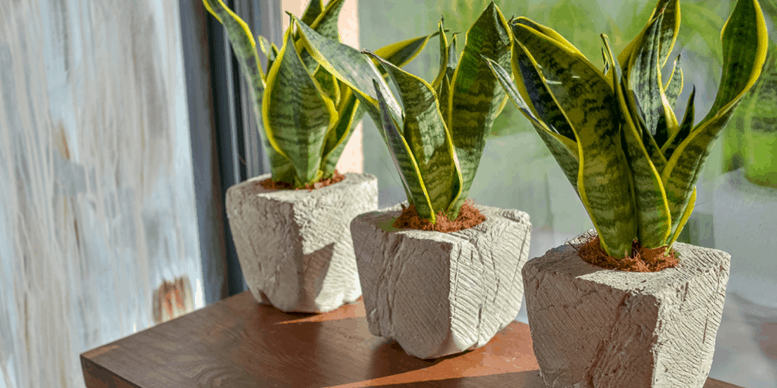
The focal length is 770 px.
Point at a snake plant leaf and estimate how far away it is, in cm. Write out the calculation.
Location: (587, 133)
Edge pixels: (526, 26), (629, 250)
Span in the image = sqrt((629 - 526)^2 + (250 - 26)^2) = 247 px
Physical span ≈ 15.8 cm
Distance = focal length * physical span / span in the image = 770 * 15.8 / 247 = 49.3 cm
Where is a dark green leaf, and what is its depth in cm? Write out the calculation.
Location: (427, 138)
Edge pixels: (373, 53), (454, 219)
Span in the image = sqrt((454 - 373)^2 + (219 - 53)^2) = 185 px
Physical span ≈ 14.3 cm
Distance = focal length * physical span / span in the image = 770 * 14.3 / 185 = 59.5 cm
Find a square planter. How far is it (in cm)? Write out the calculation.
Location: (441, 280)
Edge pixels: (361, 286), (520, 272)
Span in the image = sqrt((520 - 361)^2 + (286 - 272)^2) = 160 px
Physical span ≈ 12.8 cm
Distance = focal length * physical span / span in the image = 770 * 12.8 / 160 = 61.6 cm
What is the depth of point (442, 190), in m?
0.62
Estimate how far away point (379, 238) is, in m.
0.62
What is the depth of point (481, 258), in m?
0.60
